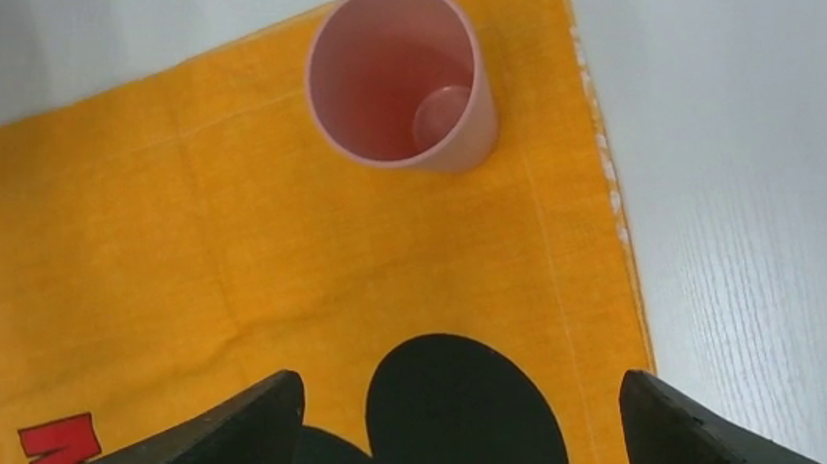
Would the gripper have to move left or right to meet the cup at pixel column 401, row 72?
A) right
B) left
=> B
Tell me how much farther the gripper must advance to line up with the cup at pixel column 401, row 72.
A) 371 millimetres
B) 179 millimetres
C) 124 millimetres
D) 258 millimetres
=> D
